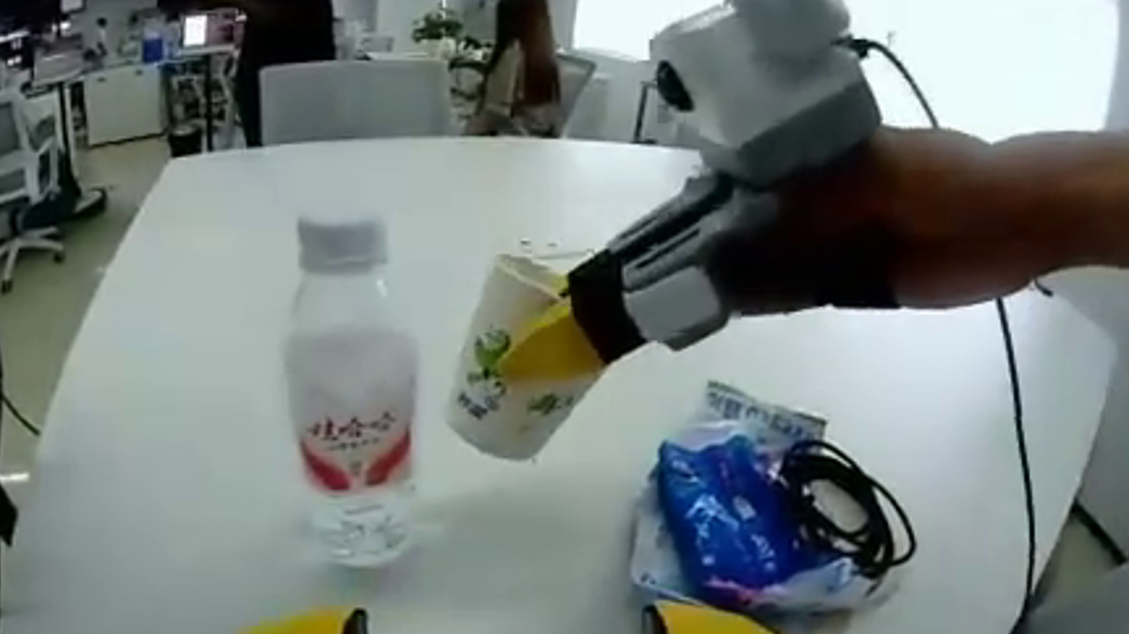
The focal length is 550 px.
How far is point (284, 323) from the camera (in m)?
0.440
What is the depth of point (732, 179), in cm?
19.0
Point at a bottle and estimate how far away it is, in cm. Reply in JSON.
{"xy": [352, 360], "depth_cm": 19.4}
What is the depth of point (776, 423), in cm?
36.8
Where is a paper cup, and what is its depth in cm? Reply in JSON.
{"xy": [499, 415], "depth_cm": 24.8}
